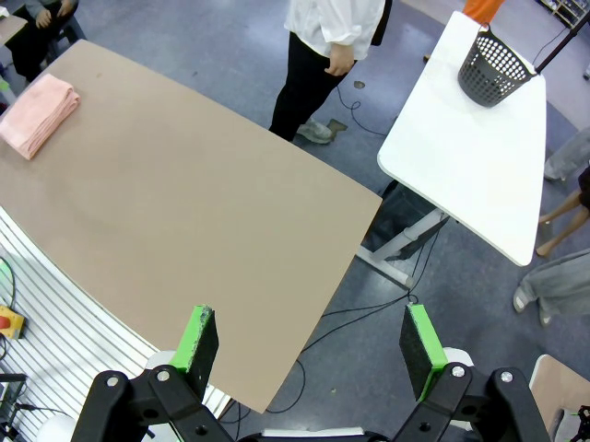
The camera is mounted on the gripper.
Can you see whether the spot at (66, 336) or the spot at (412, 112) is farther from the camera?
the spot at (412, 112)
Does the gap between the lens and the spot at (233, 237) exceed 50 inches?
no
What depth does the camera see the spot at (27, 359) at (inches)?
26.5 inches
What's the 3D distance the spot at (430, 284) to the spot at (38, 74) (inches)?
118.0 inches
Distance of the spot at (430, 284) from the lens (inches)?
68.0 inches
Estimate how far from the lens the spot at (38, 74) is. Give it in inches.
67.8 inches
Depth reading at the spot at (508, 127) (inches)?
41.7 inches
